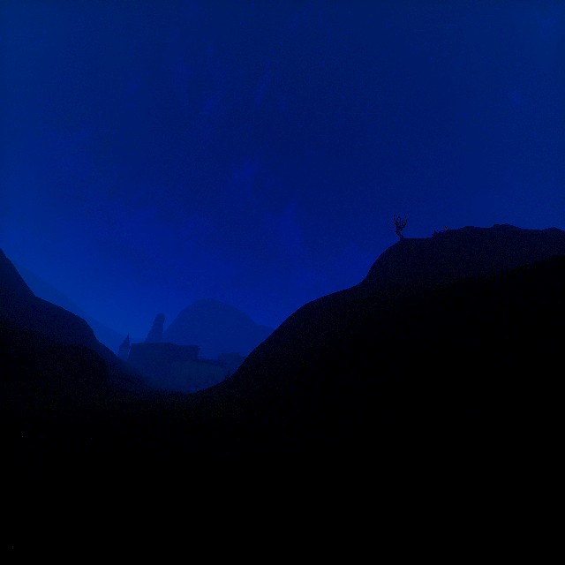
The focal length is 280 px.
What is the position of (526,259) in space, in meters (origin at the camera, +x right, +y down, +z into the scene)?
(21.72, -2.08, 25.14)

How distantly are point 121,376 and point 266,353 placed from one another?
21918 millimetres

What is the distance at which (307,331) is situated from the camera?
922 inches

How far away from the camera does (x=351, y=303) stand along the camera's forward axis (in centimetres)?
2283

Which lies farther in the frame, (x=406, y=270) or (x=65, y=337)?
(x=65, y=337)

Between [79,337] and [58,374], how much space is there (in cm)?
2586

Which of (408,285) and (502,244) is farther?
(502,244)

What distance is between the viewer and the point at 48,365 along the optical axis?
1753cm

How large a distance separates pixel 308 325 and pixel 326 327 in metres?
3.37

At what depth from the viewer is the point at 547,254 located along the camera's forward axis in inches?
1032

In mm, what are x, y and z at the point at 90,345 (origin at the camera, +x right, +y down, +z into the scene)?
(-27379, 9000, 40281)

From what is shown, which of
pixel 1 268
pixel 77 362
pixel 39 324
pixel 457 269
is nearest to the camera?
pixel 77 362

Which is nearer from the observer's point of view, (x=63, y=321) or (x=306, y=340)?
(x=306, y=340)

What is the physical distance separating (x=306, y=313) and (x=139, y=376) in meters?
39.6

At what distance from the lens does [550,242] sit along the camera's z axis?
28953 millimetres

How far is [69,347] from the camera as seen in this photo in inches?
890

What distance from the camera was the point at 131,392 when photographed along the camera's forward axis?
24.9m

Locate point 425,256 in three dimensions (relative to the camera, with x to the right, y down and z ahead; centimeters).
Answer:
(1579, -287, 3109)

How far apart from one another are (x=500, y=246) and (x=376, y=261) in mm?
12635

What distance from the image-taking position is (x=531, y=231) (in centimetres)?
3148

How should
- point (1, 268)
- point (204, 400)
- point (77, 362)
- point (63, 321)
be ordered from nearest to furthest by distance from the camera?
point (204, 400) → point (77, 362) → point (63, 321) → point (1, 268)

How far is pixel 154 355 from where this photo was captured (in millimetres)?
78750

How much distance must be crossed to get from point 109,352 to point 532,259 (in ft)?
207
